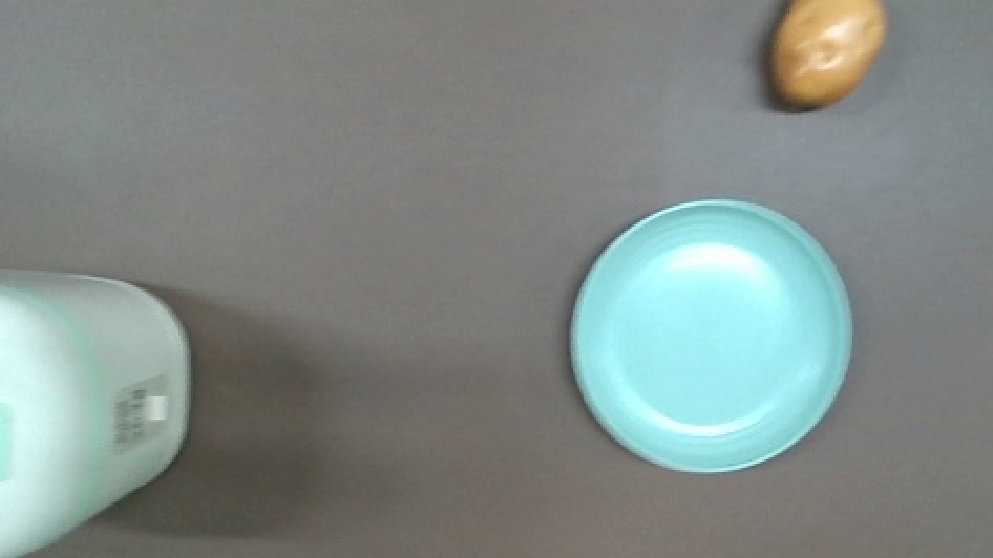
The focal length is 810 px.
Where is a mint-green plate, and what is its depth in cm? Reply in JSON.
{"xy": [712, 332], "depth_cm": 60.0}
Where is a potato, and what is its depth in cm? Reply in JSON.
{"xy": [832, 28], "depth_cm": 53.2}
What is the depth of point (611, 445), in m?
0.620
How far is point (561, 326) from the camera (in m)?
0.610
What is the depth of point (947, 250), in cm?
60.0
